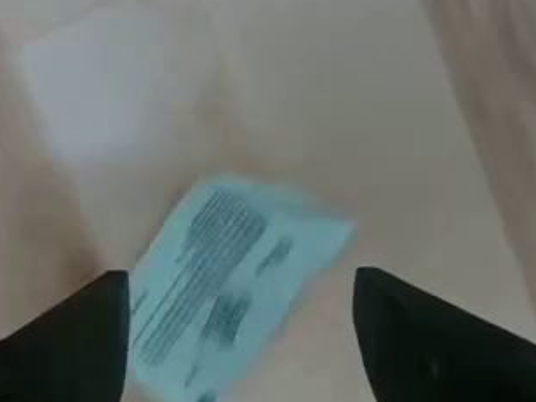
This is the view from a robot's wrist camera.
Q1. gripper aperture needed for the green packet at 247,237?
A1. 0.033 meters.

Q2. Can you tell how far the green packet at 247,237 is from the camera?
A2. 0.123 meters.

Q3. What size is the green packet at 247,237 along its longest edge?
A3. 0.056 meters.

